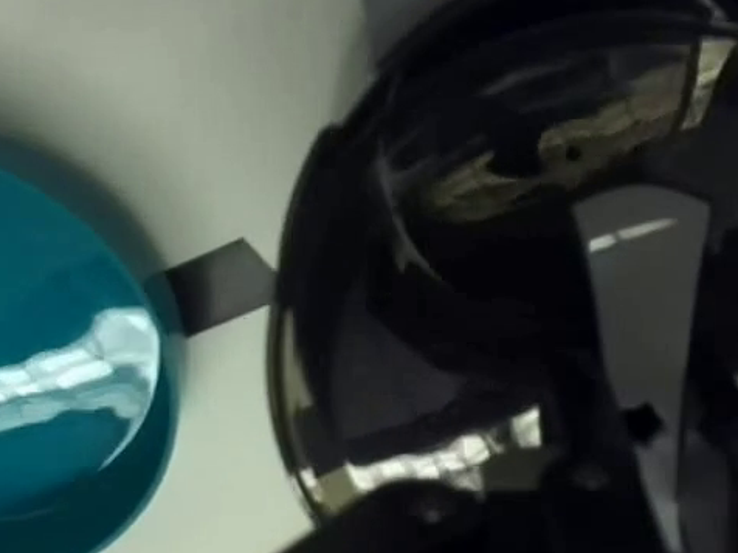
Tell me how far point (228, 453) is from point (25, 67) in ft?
0.347

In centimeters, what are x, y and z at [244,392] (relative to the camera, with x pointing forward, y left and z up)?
(28.2, 3.1, -2.9)

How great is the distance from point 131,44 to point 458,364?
0.112 meters

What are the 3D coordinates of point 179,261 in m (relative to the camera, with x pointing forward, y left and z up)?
(0.269, 0.044, 0.004)

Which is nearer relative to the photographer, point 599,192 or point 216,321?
point 599,192

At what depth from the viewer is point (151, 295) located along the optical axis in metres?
0.255

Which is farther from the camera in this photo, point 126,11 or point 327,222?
point 126,11

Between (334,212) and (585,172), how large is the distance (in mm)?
41

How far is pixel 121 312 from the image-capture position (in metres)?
0.271

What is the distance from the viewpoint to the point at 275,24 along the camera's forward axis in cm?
24.4

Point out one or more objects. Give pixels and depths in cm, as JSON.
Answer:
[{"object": "narrow grey handle", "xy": [647, 279], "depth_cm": 16.0}]

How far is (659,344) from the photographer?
0.158 metres

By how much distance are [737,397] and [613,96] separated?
5.0cm

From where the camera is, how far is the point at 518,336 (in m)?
0.178

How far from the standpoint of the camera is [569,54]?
171 millimetres

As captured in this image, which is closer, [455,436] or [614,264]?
[614,264]

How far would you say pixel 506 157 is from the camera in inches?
6.90

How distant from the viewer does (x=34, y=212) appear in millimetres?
261
